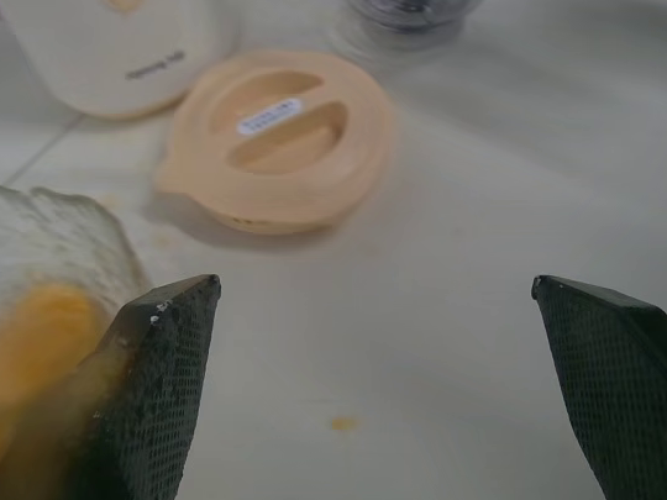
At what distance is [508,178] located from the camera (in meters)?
0.272

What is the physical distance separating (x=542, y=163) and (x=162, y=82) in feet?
0.773

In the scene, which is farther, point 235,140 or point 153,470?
point 235,140

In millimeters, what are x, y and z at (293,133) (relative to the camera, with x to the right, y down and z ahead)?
(-23, -66, 277)

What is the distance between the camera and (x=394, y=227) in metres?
0.260

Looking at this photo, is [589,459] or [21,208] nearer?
[589,459]

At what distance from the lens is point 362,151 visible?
0.264 m

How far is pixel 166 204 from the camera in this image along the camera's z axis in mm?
279

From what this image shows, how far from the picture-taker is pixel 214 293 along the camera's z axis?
9.9cm

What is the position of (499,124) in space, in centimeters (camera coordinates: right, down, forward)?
(10.1, -7.7, 29.5)

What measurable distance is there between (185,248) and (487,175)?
0.171 meters

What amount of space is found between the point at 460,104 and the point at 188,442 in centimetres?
27.9

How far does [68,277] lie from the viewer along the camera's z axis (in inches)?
9.13

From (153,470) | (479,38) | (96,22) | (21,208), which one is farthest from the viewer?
(479,38)

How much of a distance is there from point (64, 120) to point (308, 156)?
0.178 meters

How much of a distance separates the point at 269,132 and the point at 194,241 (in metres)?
0.073

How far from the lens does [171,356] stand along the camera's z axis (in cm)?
7.1

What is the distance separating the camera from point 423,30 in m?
0.321

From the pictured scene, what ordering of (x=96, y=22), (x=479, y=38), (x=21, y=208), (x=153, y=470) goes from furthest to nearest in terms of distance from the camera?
1. (x=479, y=38)
2. (x=96, y=22)
3. (x=21, y=208)
4. (x=153, y=470)

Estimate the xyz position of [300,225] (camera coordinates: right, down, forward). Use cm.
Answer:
(-1.7, -1.3, 25.1)

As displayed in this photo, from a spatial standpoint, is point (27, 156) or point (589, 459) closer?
point (589, 459)

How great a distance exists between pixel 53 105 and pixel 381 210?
243 mm

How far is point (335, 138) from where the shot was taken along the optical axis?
27.9 cm
